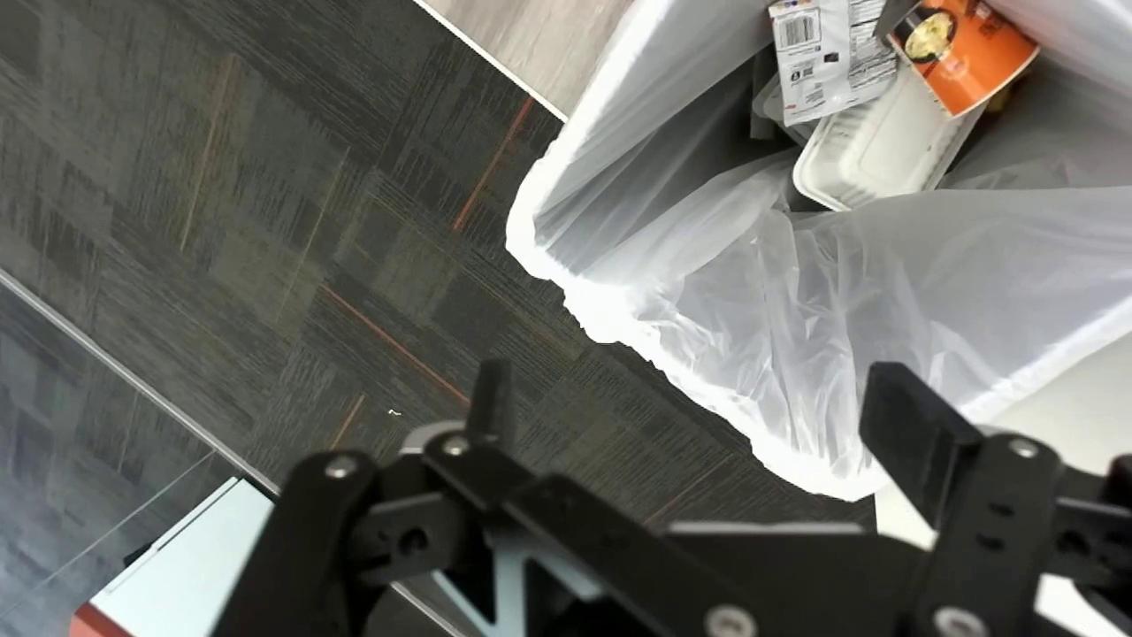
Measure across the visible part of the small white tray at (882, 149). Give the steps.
True span: about 13.7 cm
Edge pixels: (834, 114), (940, 179)
Apparent span = sqrt((940 - 834)^2 + (179 - 114)^2) = 124 px
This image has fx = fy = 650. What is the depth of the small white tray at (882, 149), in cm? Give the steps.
Depth = focal length * true span / apparent span = 650 * 13.7 / 124 = 71.8 cm
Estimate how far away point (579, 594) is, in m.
0.08
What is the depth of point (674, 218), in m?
0.64
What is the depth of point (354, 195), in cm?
147.2
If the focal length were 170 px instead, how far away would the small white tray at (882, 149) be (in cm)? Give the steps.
Depth = focal length * true span / apparent span = 170 * 13.7 / 124 = 18.8 cm
